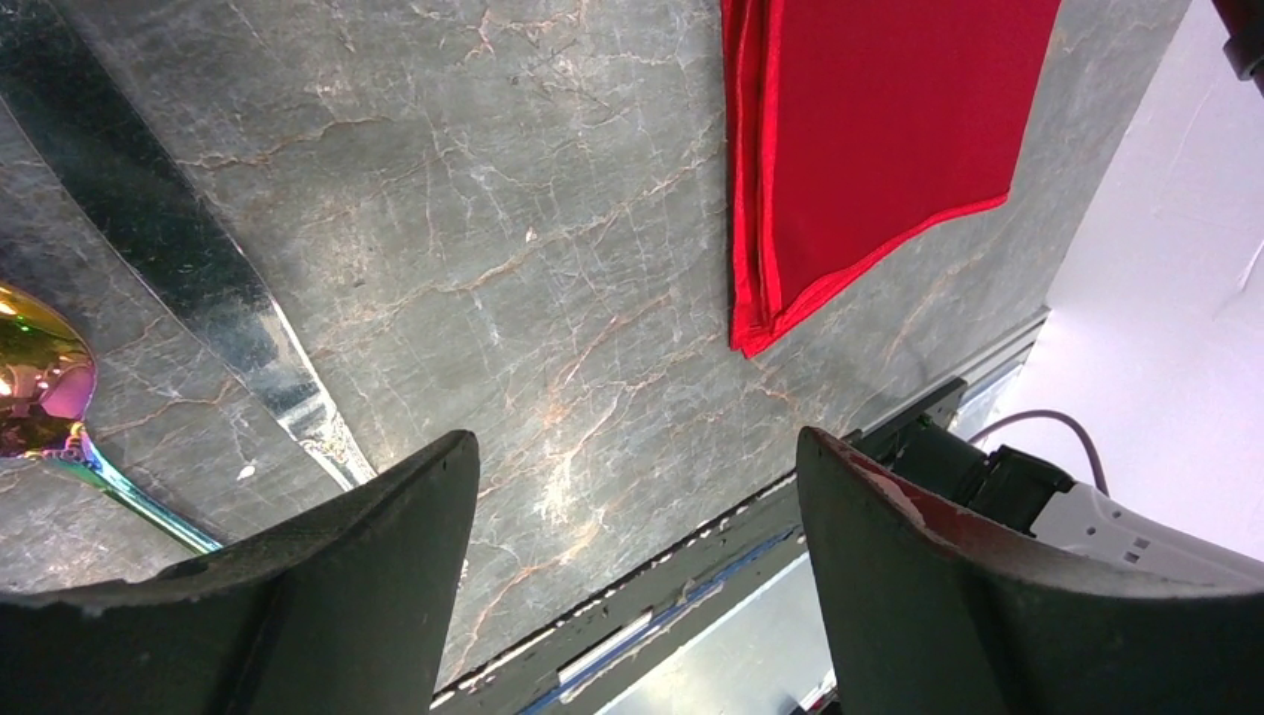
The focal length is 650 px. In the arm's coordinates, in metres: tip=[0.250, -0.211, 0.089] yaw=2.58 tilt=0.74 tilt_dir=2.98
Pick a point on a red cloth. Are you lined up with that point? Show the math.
Red cloth: at (880, 90)
Spot straight below the gripper: (464, 304)
Offset right in the picture ≈ 0.211 m
Offset up in the picture ≈ 0.033 m
Picture right, in the arm's axes = (cos(yaw), sin(yaw)) = (cos(2.58), sin(2.58)) = (-0.846, 0.533)
Picture up, in the arm's axes = (-sin(yaw), cos(yaw)) = (-0.533, -0.846)
Move = offset right × picture right + offset up × picture up = 0.211 × (-0.846, 0.533) + 0.033 × (-0.533, -0.846) = (-0.196, 0.085) m
New position = tip + move = (0.250, -0.211) + (-0.196, 0.085) = (0.054, -0.126) m
Length of the move = √((-0.196)² + 0.085²) = 0.214 m
Lined up (within 0.02 m)? 0.214 ≥ 0.02, so no
